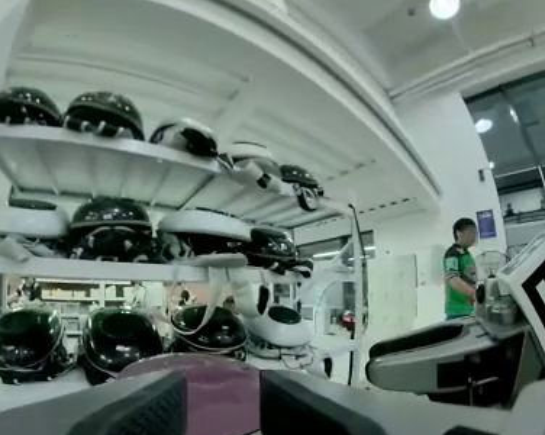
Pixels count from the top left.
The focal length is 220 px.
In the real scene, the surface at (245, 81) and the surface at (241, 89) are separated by 7 cm, point to point.
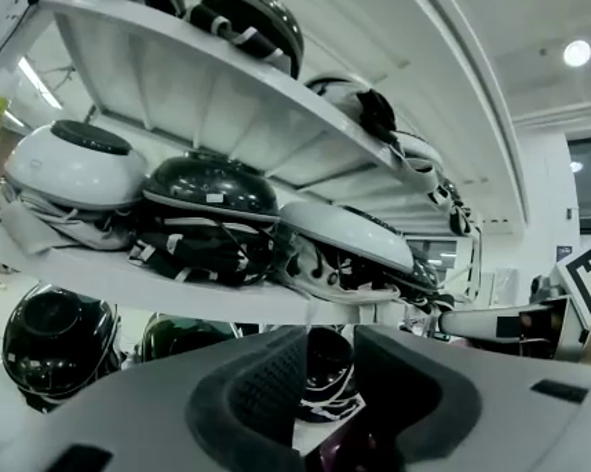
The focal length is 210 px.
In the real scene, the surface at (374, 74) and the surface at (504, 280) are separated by 398 cm, point to point.
